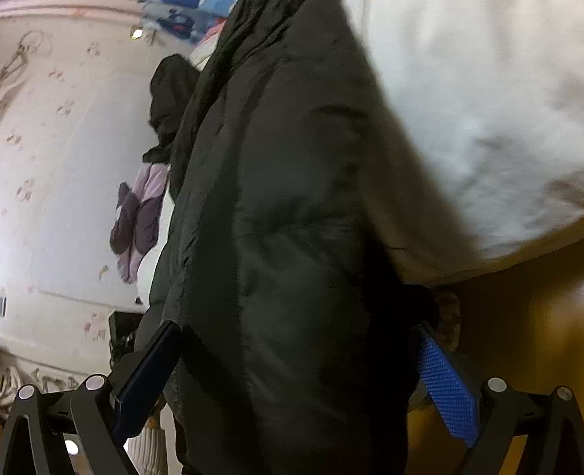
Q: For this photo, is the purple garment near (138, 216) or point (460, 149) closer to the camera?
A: Point (460, 149) is closest.
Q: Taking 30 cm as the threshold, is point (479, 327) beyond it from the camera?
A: yes
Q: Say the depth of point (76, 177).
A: Looks like 104.5 cm.
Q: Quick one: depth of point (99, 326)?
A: Estimated at 93.5 cm.
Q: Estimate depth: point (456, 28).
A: About 8.0 cm from the camera.
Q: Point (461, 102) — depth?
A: 9.5 cm from the camera.
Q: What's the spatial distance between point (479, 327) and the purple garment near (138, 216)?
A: Straight line: 96.7 cm.
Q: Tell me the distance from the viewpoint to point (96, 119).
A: It's 115.9 cm away.
